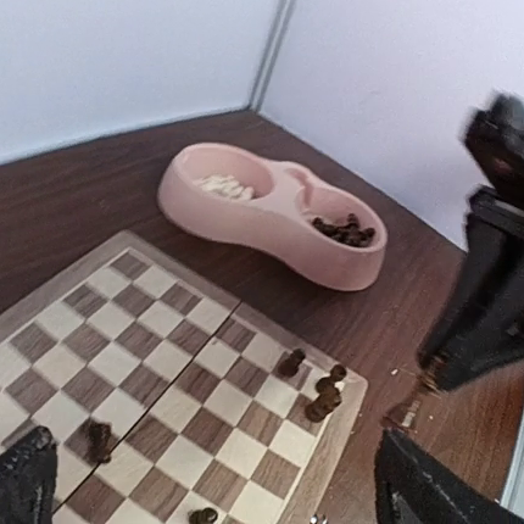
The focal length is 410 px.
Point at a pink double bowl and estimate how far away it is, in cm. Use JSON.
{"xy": [271, 222], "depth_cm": 47.3}
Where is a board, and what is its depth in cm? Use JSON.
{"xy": [127, 341], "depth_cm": 32.0}
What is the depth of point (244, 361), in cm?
33.3
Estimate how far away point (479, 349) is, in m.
0.161
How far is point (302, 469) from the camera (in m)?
0.269
